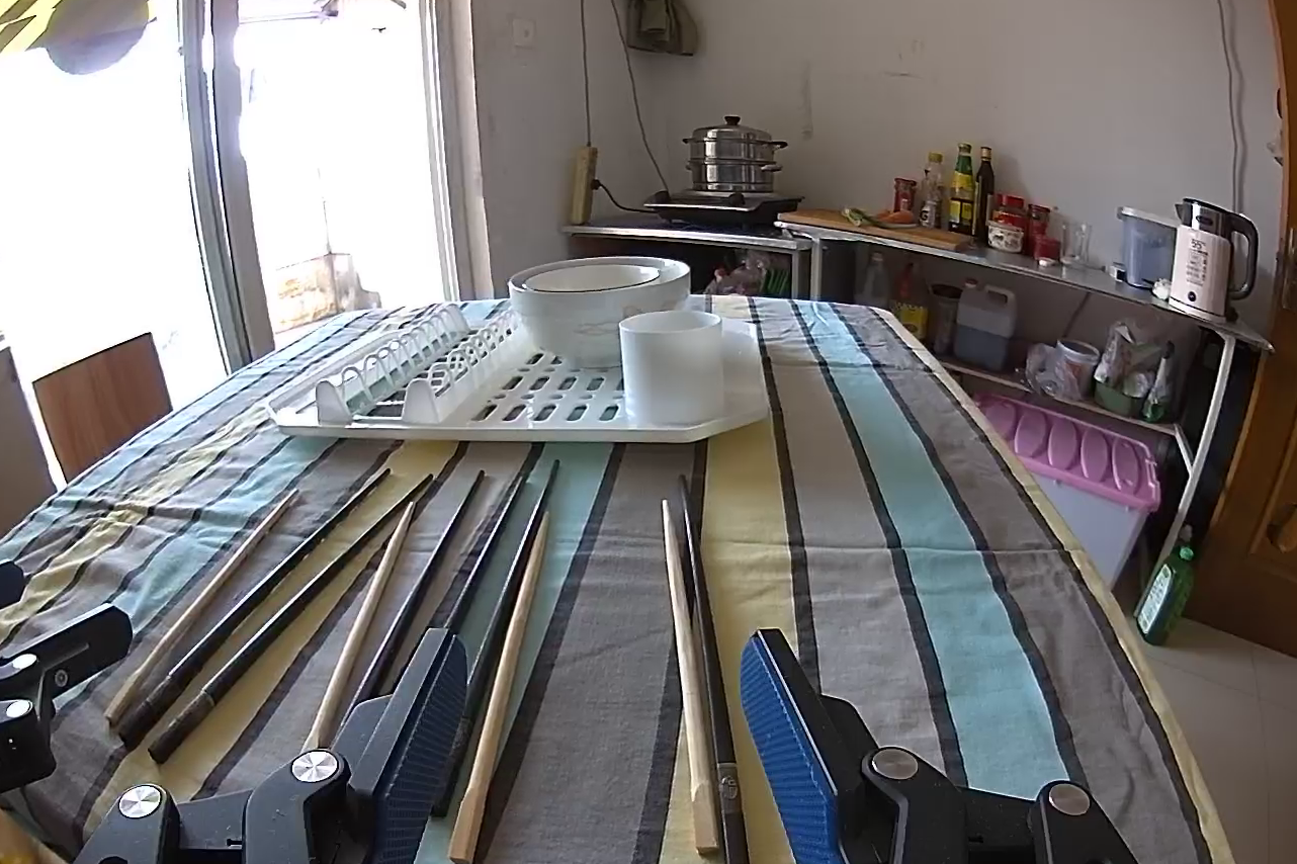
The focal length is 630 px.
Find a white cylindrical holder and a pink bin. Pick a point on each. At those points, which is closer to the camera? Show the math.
White cylindrical holder: at (667, 349), depth ≈ 37.3 cm
Pink bin: at (1100, 478), depth ≈ 101.8 cm
Depths: 37.3 < 101.8
Closer to the camera: white cylindrical holder
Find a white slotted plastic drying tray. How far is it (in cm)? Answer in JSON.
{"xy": [527, 396], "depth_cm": 46.7}
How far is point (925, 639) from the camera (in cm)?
23.2
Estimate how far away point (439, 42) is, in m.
1.283
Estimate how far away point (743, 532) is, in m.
0.308
